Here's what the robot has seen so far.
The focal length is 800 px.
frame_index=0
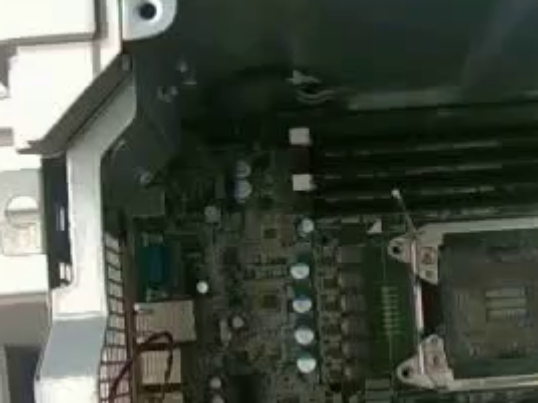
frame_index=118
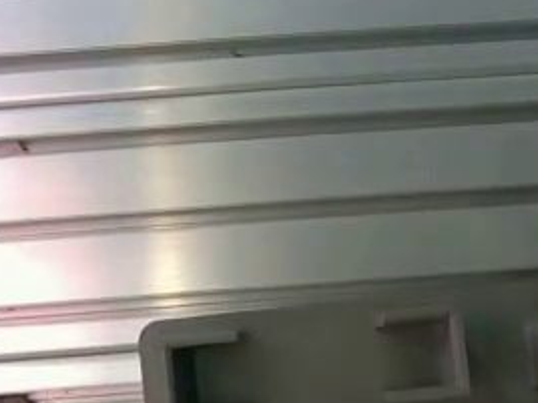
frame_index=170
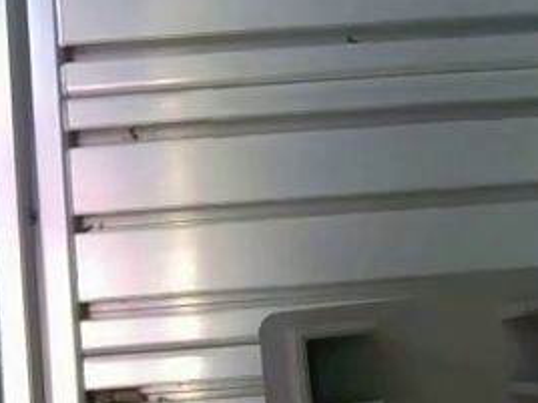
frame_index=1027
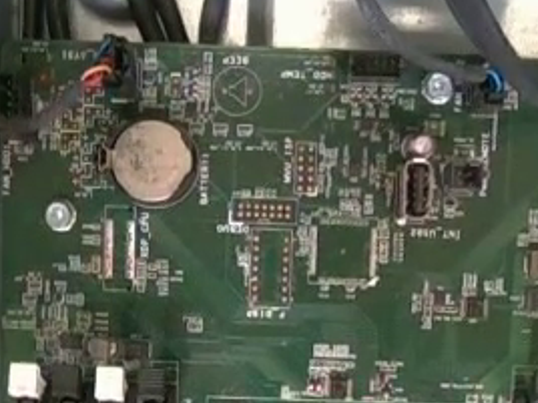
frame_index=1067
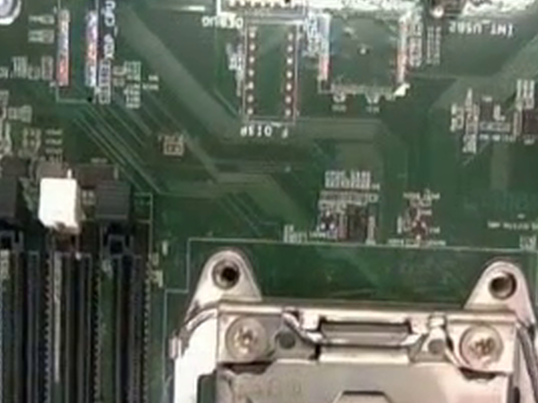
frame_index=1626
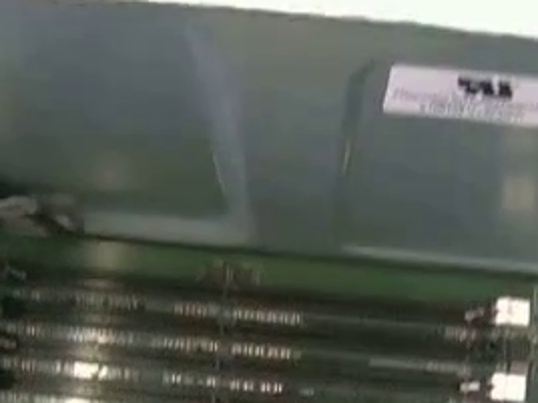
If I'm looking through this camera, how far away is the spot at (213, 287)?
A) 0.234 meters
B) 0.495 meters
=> A
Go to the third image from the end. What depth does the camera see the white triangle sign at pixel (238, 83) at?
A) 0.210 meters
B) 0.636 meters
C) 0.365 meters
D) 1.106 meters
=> A
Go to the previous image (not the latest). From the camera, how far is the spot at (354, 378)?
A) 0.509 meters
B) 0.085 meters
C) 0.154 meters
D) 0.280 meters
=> C
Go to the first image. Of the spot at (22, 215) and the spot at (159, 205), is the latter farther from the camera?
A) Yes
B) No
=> A
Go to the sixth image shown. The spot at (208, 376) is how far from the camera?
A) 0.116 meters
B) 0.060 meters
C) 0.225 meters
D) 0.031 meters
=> C
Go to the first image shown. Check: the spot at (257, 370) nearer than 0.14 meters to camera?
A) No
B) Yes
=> A
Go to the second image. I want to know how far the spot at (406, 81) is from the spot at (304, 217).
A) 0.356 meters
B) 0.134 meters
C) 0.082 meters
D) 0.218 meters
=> C
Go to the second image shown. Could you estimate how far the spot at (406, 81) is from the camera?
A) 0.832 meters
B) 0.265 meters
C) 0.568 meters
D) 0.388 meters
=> D
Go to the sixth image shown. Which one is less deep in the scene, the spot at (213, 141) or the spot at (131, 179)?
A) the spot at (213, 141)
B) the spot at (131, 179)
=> A
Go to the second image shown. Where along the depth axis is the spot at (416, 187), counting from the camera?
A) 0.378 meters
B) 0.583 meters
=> A
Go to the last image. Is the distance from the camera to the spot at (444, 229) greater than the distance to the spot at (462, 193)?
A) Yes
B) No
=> A
